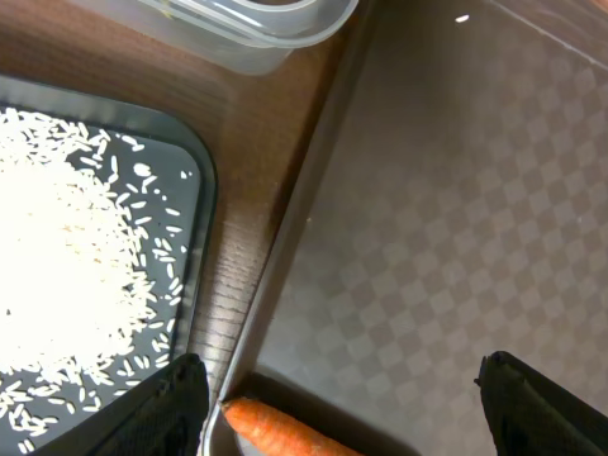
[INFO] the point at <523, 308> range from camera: 22.7 centimeters
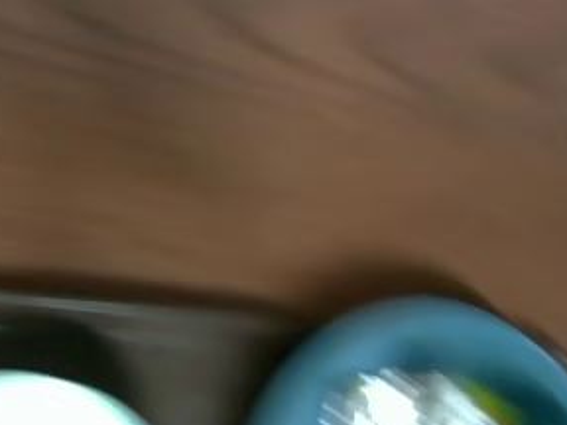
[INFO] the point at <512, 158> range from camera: 43.8 centimeters
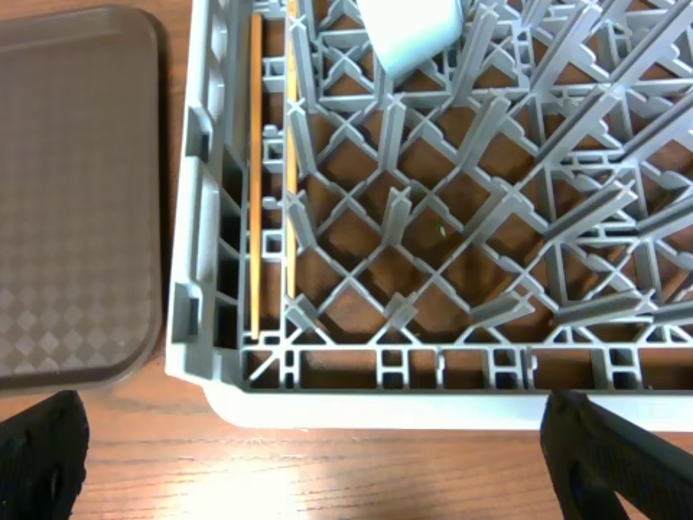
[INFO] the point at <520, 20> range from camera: 34.2 centimeters
